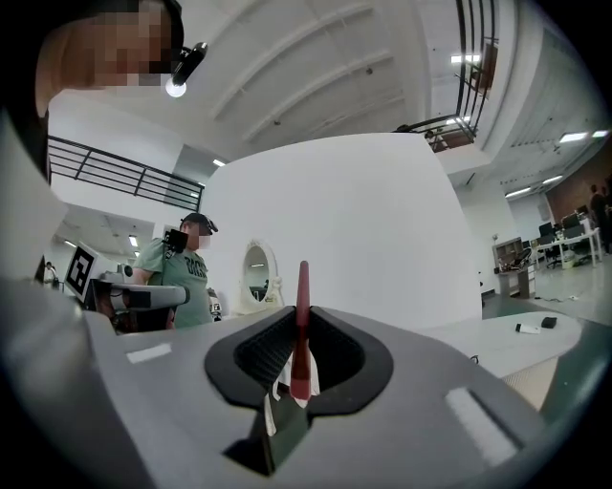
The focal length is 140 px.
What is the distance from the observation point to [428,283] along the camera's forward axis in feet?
2.166

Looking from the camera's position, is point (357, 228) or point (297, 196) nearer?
point (357, 228)

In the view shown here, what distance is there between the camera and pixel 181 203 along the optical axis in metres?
3.086

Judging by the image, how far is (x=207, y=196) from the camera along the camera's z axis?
297.4cm

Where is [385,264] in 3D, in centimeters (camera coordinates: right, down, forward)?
(50.2, 14.3, 82.4)

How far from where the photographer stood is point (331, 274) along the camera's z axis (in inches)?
40.23

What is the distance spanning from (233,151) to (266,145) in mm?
1361

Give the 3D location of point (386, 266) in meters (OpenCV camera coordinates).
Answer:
(0.507, 0.160, 0.818)

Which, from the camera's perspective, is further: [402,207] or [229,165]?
[229,165]

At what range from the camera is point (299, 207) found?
1.286 metres

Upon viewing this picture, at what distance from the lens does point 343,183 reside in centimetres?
107.6

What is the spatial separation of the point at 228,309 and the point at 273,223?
1.363 metres

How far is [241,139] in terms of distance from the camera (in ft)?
15.304

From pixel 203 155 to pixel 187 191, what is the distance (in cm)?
192.3

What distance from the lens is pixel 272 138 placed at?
4865 millimetres

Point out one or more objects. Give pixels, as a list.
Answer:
- thin red stick (301, 296)

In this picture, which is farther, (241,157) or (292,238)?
(241,157)

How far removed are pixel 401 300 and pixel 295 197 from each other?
1176 millimetres
